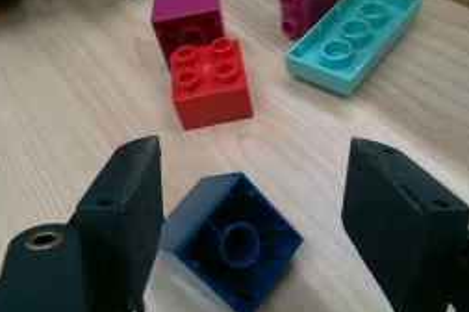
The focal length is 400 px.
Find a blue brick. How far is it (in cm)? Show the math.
Position in the image: (228, 234)
Edges: (186, 198), (279, 278)
Size in the image = sqrt((279 - 186)^2 + (278 - 198)^2) = 123 px
Real size ≈ 3.9 cm
Depth = focal length * real size / size in the image = 400 * 3.9 / 123 = 12.7 cm
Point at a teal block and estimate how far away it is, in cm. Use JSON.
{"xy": [336, 56], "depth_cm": 17.8}
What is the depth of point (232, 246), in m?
0.12
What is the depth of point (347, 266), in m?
0.13
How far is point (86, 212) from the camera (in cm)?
7.1
